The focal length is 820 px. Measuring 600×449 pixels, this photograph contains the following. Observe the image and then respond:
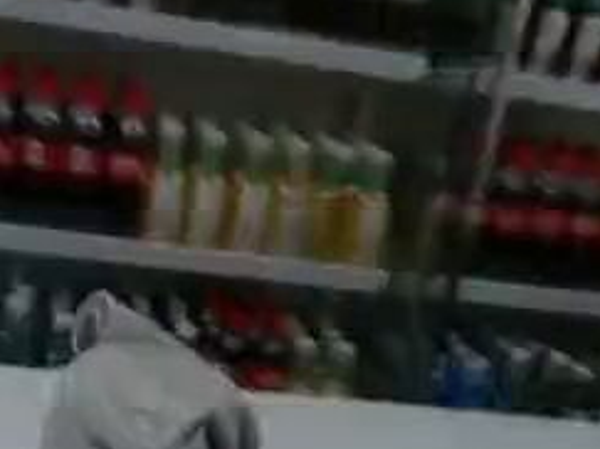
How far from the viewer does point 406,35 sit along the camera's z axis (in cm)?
150.4

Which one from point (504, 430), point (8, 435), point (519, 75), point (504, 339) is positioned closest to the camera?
point (8, 435)

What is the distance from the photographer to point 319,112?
1769 millimetres

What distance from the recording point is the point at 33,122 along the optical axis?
1.291 metres

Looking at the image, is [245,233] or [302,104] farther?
[302,104]

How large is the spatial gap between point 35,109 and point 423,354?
76.4cm

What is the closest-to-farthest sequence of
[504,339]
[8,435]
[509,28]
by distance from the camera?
[8,435] < [509,28] < [504,339]

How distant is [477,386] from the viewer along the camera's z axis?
1.571 m

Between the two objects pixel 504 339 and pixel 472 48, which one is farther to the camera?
pixel 504 339

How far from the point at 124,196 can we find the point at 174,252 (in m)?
0.129

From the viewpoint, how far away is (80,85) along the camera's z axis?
136.2cm

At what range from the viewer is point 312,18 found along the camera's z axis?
145.3 centimetres

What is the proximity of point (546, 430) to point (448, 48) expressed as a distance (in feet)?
2.789

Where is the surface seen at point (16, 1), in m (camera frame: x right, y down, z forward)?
(-0.435, -0.343, 1.237)

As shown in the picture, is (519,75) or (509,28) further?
(519,75)

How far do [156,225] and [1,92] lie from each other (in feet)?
1.093

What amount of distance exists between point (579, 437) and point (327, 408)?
213 mm

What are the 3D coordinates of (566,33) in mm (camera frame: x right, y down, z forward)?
(454, -327, 1567)

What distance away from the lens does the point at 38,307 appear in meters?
1.391

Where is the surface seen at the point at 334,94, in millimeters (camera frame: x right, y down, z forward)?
(63, -264, 1768)

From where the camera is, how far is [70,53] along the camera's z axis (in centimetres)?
154.9

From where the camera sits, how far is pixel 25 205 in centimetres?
132.4

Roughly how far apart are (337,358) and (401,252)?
221 mm
